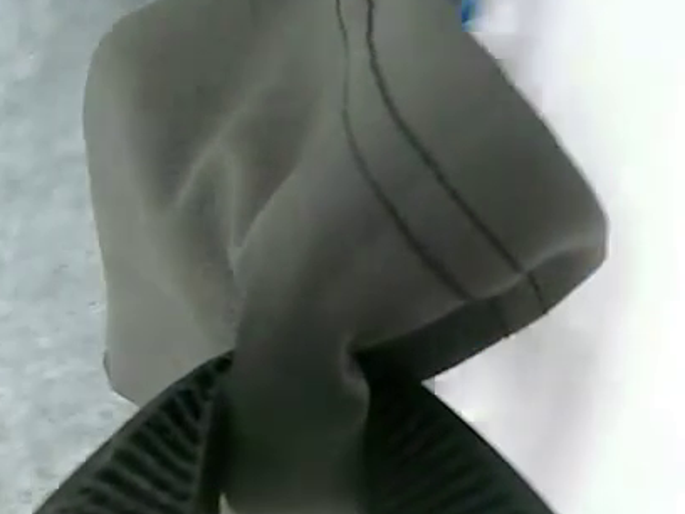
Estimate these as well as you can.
true distance the spot at pixel column 126, row 486 to the spot at pixel column 34, row 304: 8.2 inches
d(the spot at pixel column 272, row 338, the spot at pixel column 76, row 397): 7.9 inches
distance camera to the spot at pixel column 215, row 375: 4.9 inches
depth reading for the spot at pixel column 272, row 338: 4.7 inches
estimated depth of the spot at pixel column 76, row 397: 11.6 inches
